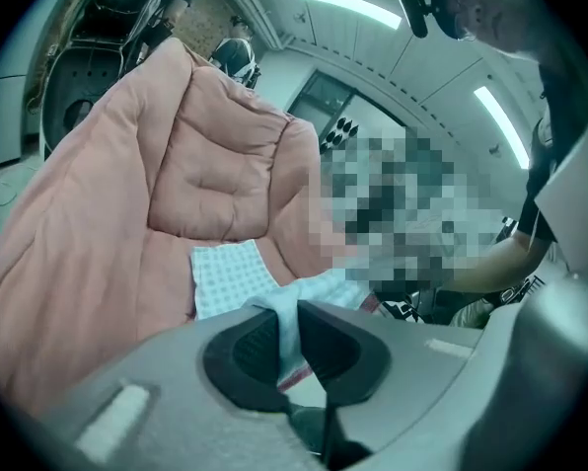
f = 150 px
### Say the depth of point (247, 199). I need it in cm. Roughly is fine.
Roughly 47 cm.

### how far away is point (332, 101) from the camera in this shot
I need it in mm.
Somewhere near 2221 mm.

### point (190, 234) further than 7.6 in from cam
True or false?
True

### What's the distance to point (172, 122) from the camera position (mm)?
Estimated at 258 mm.

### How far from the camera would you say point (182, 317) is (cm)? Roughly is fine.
Looks like 21 cm.

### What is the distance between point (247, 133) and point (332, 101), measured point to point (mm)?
Roughly 3033 mm in a straight line.

